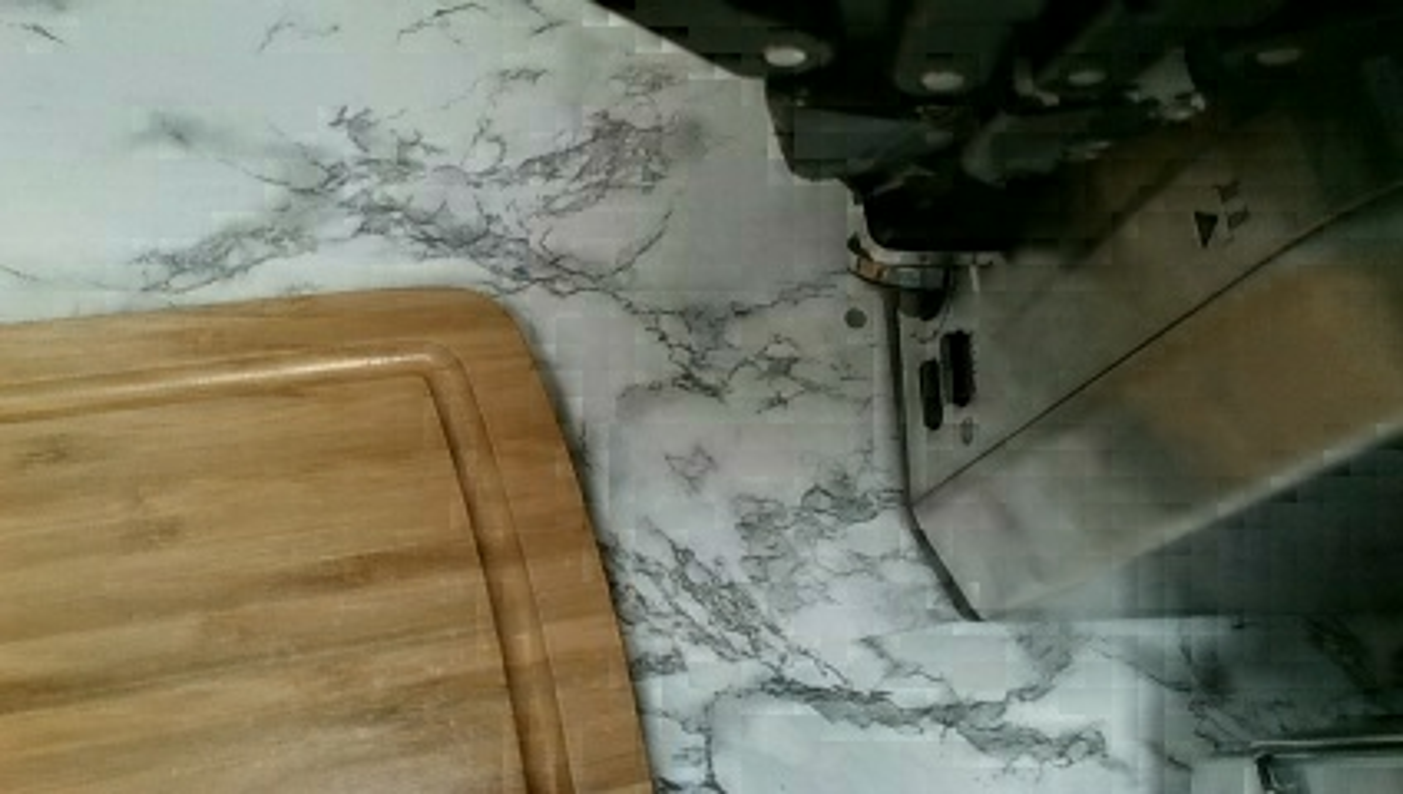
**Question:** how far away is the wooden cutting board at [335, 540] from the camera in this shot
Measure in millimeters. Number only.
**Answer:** 227

